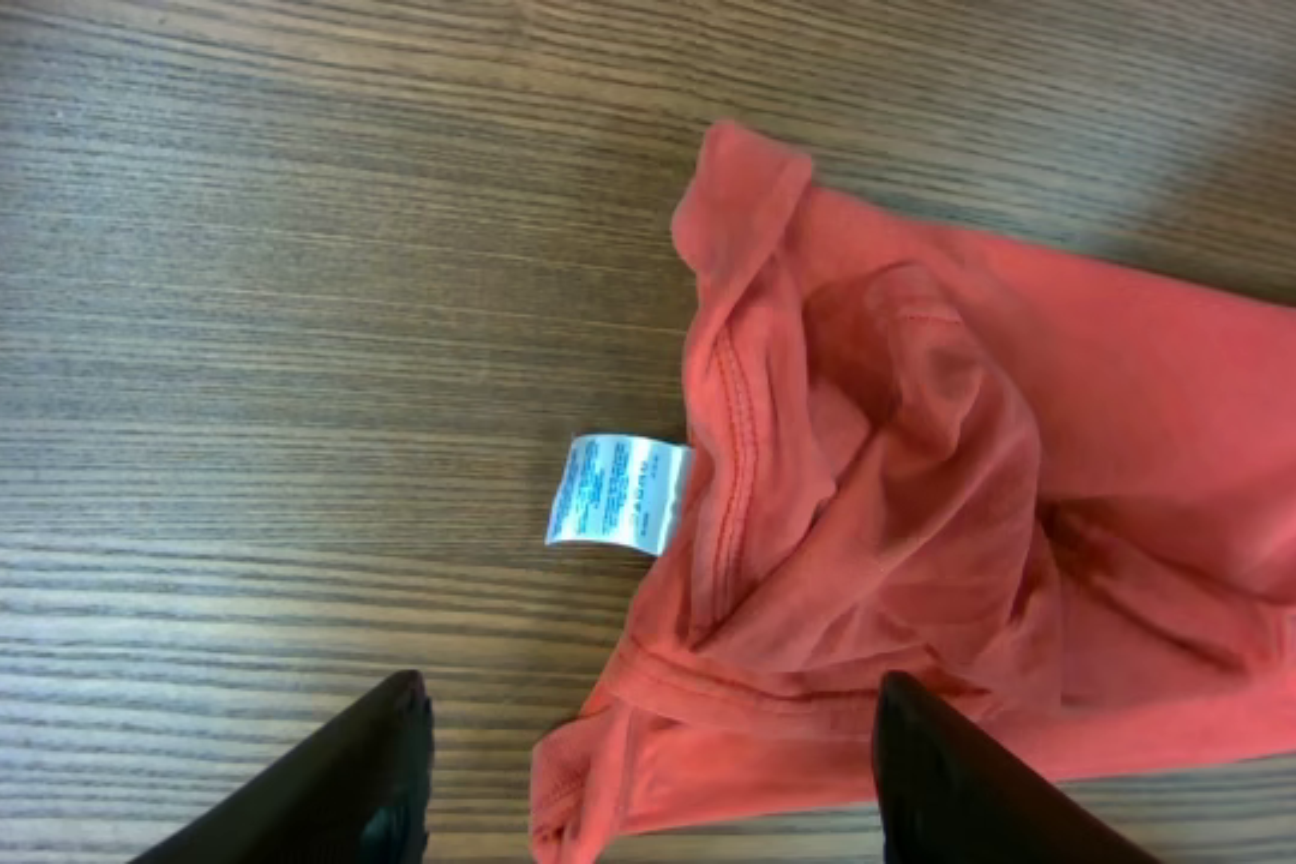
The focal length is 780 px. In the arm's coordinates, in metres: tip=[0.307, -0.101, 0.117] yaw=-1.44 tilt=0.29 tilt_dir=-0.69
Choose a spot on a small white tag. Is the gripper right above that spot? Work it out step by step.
Small white tag: pixel (627, 471)
Where the gripper would land: (556, 438)
Offset right in the picture ≈ 0.019 m
Offset up in the picture ≈ -0.009 m
Picture right, in the arm's axes = (cos(yaw), sin(yaw)) = (cos(-1.44), sin(-1.44)) = (0.130, -0.991)
Picture up, in the arm's axes = (-sin(yaw), cos(yaw)) = (0.991, 0.130)
Move = offset right × picture right + offset up × picture up = 0.019 × (0.130, -0.991) + (-0.009) × (0.991, 0.130) = (-0.006, -0.020) m
Target = tip + move = (0.307, -0.101) + (-0.006, -0.020) = (0.301, -0.121) m
Distance to move = √((-0.006)² + (-0.020)²) = 0.021 m
Lined up (within 0.02 m)? 0.021 ≥ 0.02, so no
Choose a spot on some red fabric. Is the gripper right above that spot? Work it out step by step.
Red fabric: pixel (1054, 495)
Where the gripper would land: (556, 438)
Offset right in the picture ≈ 0.152 m
Offset up in the picture ≈ -0.022 m
Picture right, in the arm's axes = (cos(yaw), sin(yaw)) = (cos(-1.44), sin(-1.44)) = (0.130, -0.991)
Picture up, in the arm's axes = (-sin(yaw), cos(yaw)) = (0.991, 0.130)
Move = offset right × picture right + offset up × picture up = 0.152 × (0.130, -0.991) + (-0.022) × (0.991, 0.130) = (-0.002, -0.153) m
Target = tip + move = (0.307, -0.101) + (-0.002, -0.153) = (0.305, -0.254) m
Distance to move = √((-0.002)² + (-0.153)²) = 0.153 m
Lined up (within 0.02 m)? 0.153 ≥ 0.02, so no
